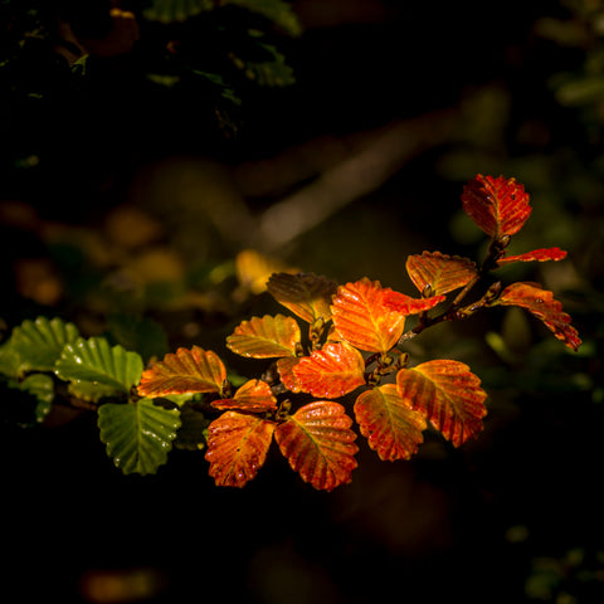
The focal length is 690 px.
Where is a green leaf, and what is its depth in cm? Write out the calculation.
Position in the image: (100, 364)
Edge pixels: (61, 357), (141, 371)
Size in pixels = √((141 - 61)² + (371 - 357)²) = 81 px
Physical size ≈ 2.6 cm
Depth = focal length × physical size / size in pixels = 690 × 2.6 / 81 = 22.1 cm
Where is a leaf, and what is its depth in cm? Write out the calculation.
Position in the image: (320, 444)
Edge pixels: (303, 407), (336, 486)
Size in pixels = √((336 - 303)² + (486 - 407)²) = 86 px
Physical size ≈ 2.4 cm
Depth = focal length × physical size / size in pixels = 690 × 2.4 / 86 = 19.3 cm
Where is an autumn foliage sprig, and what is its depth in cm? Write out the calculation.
Position in the image: (357, 360)
Edge pixels: (210, 439), (561, 251)
Size in pixels = √((561 - 210)² + (439 - 251)²) = 398 px
Physical size ≈ 11.4 cm
Depth = focal length × physical size / size in pixels = 690 × 11.4 / 398 = 19.8 cm
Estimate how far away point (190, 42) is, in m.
0.24
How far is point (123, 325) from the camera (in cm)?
25.6
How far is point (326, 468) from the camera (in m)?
0.19
